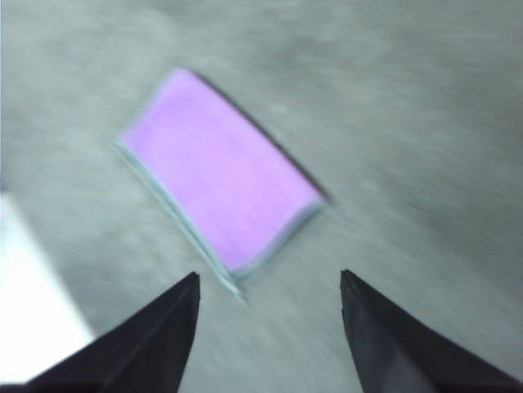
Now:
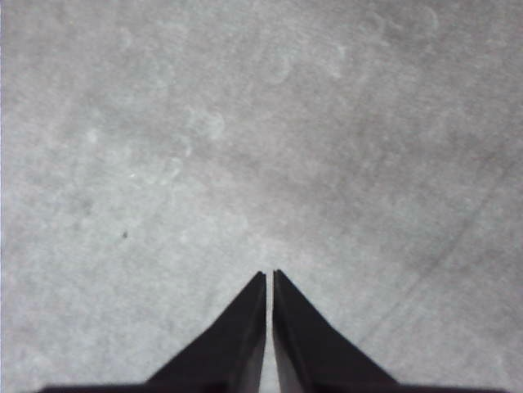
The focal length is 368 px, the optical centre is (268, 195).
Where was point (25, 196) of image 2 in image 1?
[312, 207]
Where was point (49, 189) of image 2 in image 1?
[328, 207]
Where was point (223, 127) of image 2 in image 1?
[454, 198]
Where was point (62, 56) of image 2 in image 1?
[359, 136]
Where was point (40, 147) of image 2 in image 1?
[330, 182]
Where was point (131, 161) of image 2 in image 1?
[386, 203]
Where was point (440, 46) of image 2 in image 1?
out of view
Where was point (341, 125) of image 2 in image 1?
out of view
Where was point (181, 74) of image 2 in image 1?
[434, 161]
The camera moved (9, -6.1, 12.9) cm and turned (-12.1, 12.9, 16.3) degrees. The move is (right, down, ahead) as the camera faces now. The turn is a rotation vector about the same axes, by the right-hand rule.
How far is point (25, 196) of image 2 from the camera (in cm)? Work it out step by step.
Same point in image 1: (312, 207)
Lens distortion: small
Corrected for the turn = (312, 207) rotated by (12.1, -12.9, -16.3) degrees = (220, 128)
Shift in x = 220 - 25 = 195 px
Pixels from centre = 220 - 268 = -48 px
Depth = (focal length · move right - pixels from centre · move ahead) / shift = (368 · 9 - (-48) · 12.9) / 195 = (3312 - (-619.2)) / 195 = 3931.2 / 195 = 20.2 cm
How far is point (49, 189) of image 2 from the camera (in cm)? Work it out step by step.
Same point in image 1: (328, 207)
Lens distortion: small
Corrected for the turn = (328, 207) rotated by (12.1, -12.9, -16.3) degrees = (236, 124)
Shift in x = 236 - 49 = 187 px
Pixels from centre = 236 - 268 = -32 px
Depth = (focal length · move right - pixels from centre · move ahead) / shift = (368 · 9 - (-32) · 12.9) / 187 = (3312 - (-412.8)) / 187 = 3724.8 / 187 = 19.9 cm
